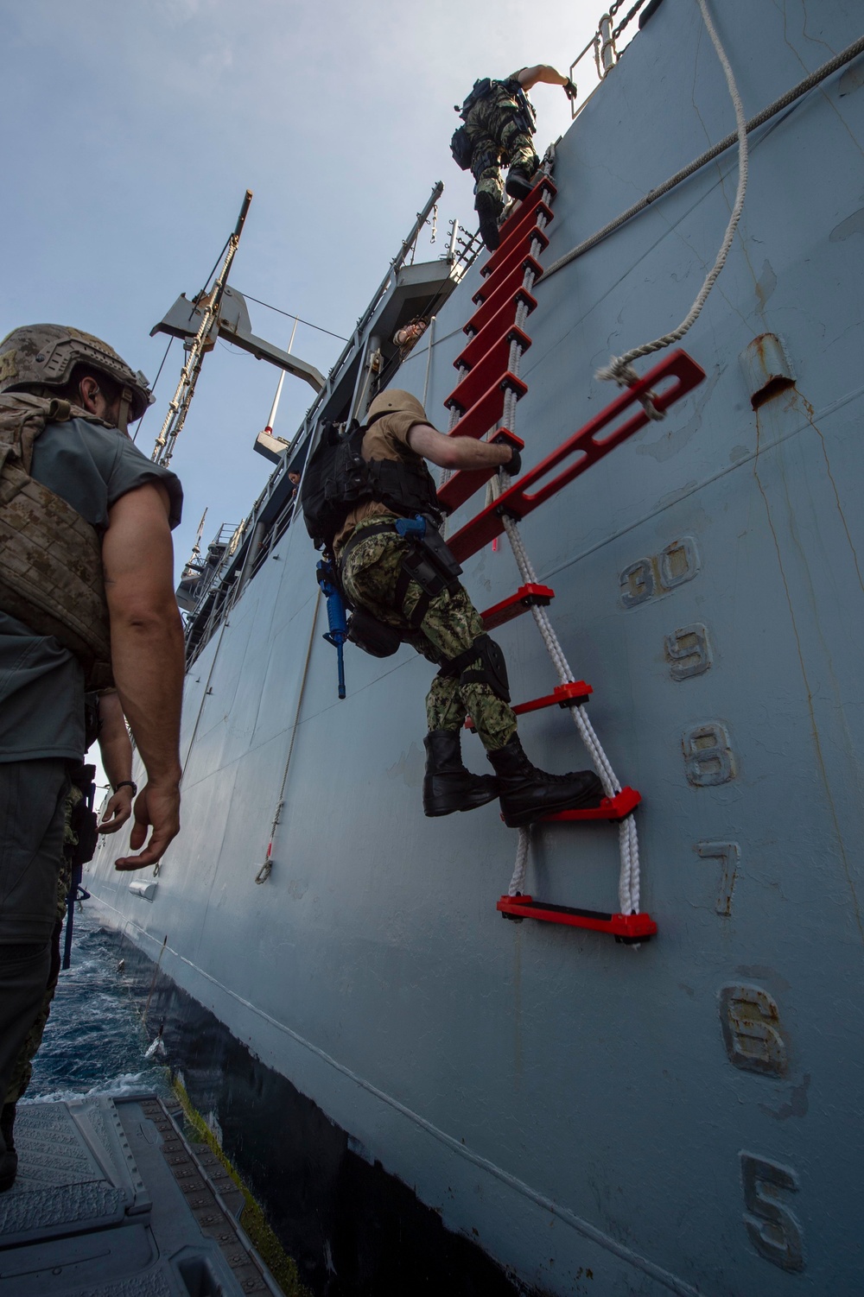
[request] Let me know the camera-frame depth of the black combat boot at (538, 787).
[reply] Roughly 1.78m from the viewpoint.
